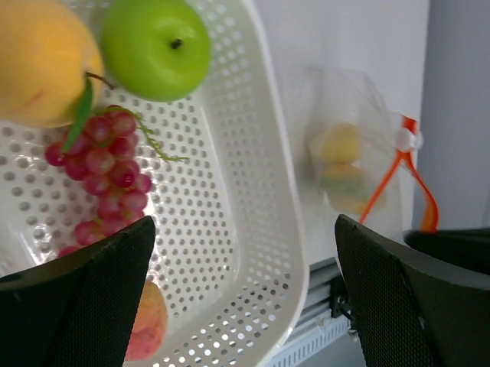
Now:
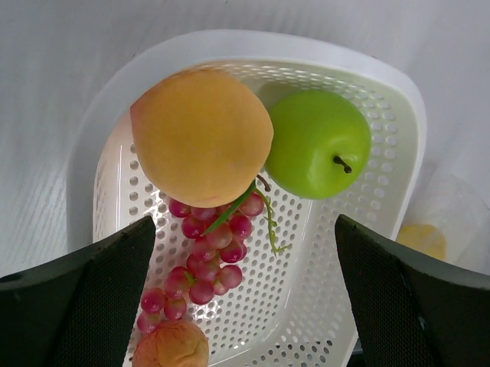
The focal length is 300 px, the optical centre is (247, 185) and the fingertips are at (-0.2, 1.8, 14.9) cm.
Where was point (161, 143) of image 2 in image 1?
out of view
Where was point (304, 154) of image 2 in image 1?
[140, 50]
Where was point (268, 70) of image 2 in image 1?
out of view
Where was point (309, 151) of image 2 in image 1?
[142, 44]
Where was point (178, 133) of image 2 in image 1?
out of view
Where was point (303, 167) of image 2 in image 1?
[147, 64]
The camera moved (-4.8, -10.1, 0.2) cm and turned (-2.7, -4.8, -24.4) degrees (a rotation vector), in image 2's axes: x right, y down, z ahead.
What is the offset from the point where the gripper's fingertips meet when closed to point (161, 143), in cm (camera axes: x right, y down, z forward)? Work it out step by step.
Match in image 1: out of view, so can't triangulate
Depth by eye ≈ 14.7 cm
Right of the camera = (x − centre x) × depth ÷ focal length = (161 − 247) × 14.7 ÷ 300 = -4.2 cm
Down from the camera = (y − centre y) × depth ÷ focal length = (143 − 185) × 14.7 ÷ 300 = -2.1 cm
From the fingertips = (right, down, depth) − fingertips = (-4.2, -2.1, 14.7) − (-0.2, 1.8, 14.9) = (-4.0, -3.9, -0.2) cm
Between the fingers? no
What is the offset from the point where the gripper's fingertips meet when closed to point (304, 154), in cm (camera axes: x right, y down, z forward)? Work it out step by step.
Match in image 1: (140, 50)
Lens distortion: small
With the camera's turn undone = (140, 50) rotated by (2.7, 4.8, 24.4) degrees = (233, 8)
Disparity in y = 8 − 154 = -146 px
Pixels from centre = 8 − 185 = -177 px
Depth = (focal length × move down − pixels from centre × move ahead) ÷ disparity = (300 × (-10.1) − (-177) × 0.2) ÷ (-146) = (-3030 − (-35.4)) ÷ (-146) = -2994.6 ÷ (-146) = 20.5 cm
Right of the camera = (x − centre x) × depth ÷ focal length = (304 − 247) × 20.5 ÷ 300 = 3.9 cm
Down from the camera = (y − centre y) × depth ÷ focal length = (154 − 185) × 20.5 ÷ 300 = -2.1 cm
From the fingertips = (right, down, depth) − fingertips = (3.9, -2.1, 20.5) − (-0.2, 1.8, 14.9) = (4.1, -3.9, 5.6) cm
Between the fingers? no
